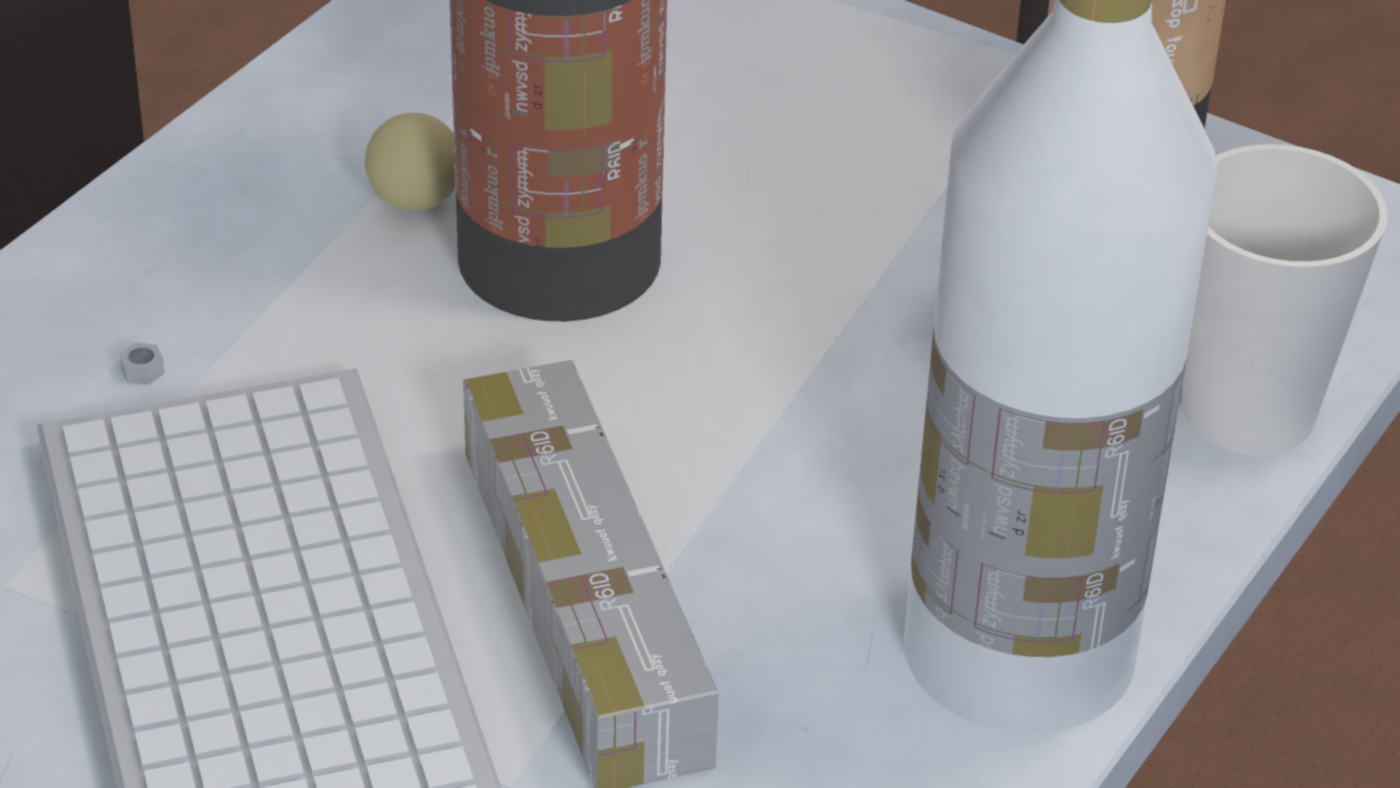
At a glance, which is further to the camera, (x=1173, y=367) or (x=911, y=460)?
(x=911, y=460)

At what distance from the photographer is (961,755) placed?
116.8 centimetres

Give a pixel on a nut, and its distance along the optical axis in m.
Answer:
[142, 370], 1.307 m

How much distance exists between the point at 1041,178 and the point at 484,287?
38.5cm

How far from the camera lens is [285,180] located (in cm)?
141.8

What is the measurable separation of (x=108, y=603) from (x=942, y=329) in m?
0.334

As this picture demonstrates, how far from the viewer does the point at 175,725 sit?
114.6 cm

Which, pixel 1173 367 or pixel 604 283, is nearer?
pixel 1173 367

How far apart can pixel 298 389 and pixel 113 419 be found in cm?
7.5

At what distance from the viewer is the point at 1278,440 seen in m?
1.292

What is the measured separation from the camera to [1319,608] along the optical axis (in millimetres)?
2528

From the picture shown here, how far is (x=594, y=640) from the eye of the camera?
1.150 meters

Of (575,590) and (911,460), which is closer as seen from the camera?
(575,590)

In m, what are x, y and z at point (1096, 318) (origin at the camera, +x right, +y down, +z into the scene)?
(0.130, -0.025, 1.048)

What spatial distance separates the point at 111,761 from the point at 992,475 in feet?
1.092

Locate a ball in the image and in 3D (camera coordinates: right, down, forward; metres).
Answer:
(411, 161), at (-0.124, -0.100, 1.374)

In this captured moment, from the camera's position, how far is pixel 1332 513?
261.2 cm

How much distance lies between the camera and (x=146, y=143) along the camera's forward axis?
143.6cm

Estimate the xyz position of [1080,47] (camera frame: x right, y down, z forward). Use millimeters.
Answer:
(121, -110, 1013)
